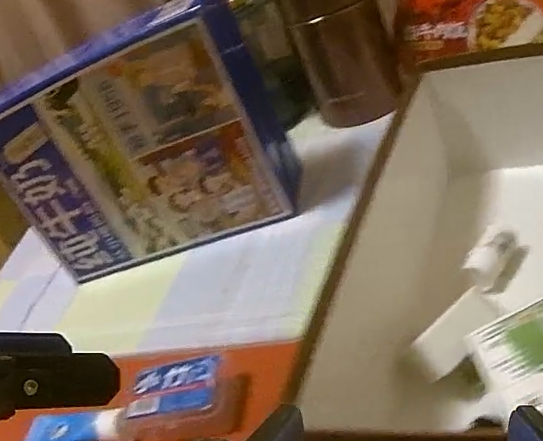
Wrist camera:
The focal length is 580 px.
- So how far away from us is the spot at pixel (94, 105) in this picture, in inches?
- 20.4 in or so.
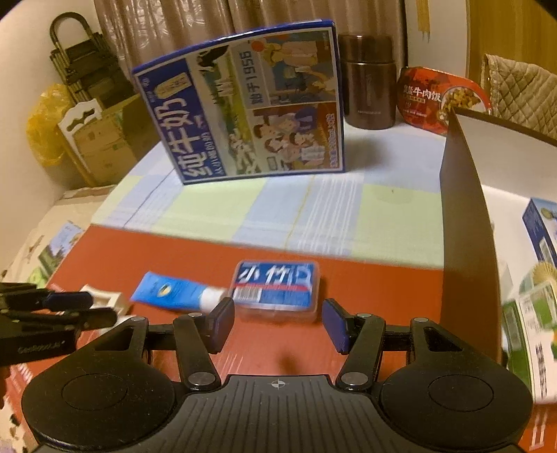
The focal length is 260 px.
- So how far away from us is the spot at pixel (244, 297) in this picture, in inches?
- 9.2 in or so.
